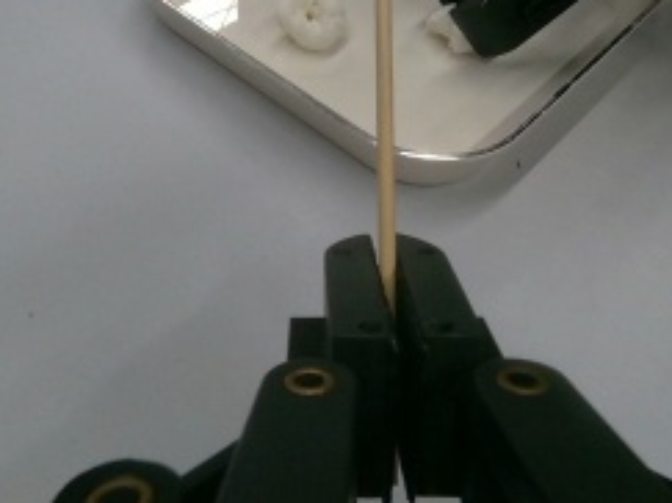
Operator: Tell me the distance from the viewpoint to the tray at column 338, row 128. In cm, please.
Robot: Around 16.9cm.
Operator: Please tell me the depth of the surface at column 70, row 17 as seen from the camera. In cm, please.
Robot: Around 21.0cm.
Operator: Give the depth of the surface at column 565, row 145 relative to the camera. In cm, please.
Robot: Around 19.3cm.
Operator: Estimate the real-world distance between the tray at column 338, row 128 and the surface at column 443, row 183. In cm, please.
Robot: Around 3.4cm.
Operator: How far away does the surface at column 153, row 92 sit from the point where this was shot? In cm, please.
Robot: Around 19.2cm.
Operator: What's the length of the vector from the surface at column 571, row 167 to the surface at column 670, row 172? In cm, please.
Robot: Around 3.2cm.
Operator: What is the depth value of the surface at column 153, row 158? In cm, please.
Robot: Around 17.6cm.
